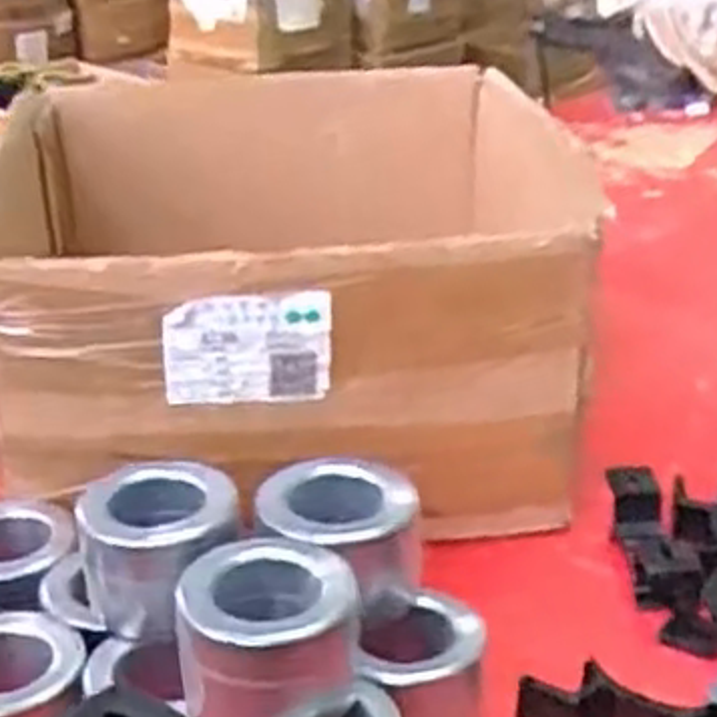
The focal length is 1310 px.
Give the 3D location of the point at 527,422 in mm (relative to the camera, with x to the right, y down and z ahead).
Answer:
(88, 34, 685)

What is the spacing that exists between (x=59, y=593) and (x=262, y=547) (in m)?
0.131

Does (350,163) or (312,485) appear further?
(350,163)

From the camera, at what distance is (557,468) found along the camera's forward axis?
0.707 m

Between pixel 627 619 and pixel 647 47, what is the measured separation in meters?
1.028

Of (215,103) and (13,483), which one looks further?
(215,103)

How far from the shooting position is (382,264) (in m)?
0.637

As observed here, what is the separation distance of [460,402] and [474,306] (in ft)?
0.168

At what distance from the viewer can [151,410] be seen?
65.6 centimetres

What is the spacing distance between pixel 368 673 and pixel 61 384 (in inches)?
8.72

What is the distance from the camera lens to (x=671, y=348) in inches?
37.30

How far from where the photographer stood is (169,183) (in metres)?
0.998

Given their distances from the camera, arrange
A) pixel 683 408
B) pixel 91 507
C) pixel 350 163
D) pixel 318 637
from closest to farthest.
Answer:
1. pixel 318 637
2. pixel 91 507
3. pixel 683 408
4. pixel 350 163

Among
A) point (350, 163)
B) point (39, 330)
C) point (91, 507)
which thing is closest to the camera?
point (91, 507)

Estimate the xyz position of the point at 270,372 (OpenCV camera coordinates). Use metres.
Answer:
(-0.044, 0.007, 0.654)

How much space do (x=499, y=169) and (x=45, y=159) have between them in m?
0.329

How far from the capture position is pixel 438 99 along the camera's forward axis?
0.922m

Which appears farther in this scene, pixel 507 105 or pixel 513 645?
pixel 507 105

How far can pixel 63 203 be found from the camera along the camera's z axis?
39.40 inches

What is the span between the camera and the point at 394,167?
97.3cm

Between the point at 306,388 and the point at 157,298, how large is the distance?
0.087m

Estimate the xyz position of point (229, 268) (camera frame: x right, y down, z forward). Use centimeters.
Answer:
(-6.1, -4.2, 62.3)

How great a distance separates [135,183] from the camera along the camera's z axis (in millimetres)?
1005
